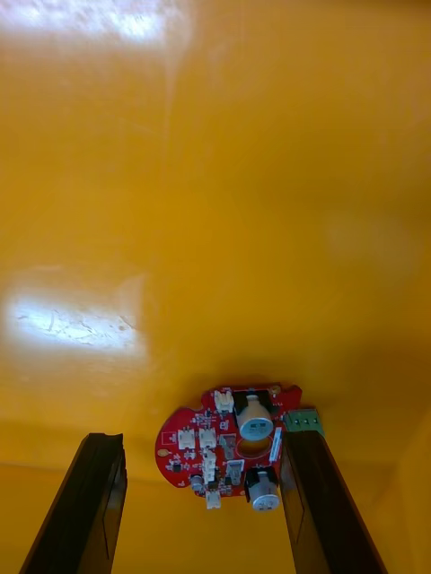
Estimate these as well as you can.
Q: The spot at (102, 134) is how far from the camera (mm)? A rough figure will do. Say it as you would aloud.
A: One hundred twenty-nine millimetres
Q: What's the distance between the spot at (81, 436) and the round red circuit board seen at (233, 444) (mm)? A rough figure will do. Say it as you would aloud.
A: Ninety-one millimetres
Q: Give an estimate of the distance between the spot at (357, 470) and the spot at (231, 495). (Unit: mm) A rough figure will do. Say it as you would aloud.
A: Seventy-seven millimetres
Q: For this image, determine the depth of the spot at (362, 250). (Unit: mm) A rough figure will do. Say it as you would aloud.
A: One hundred forty-five millimetres
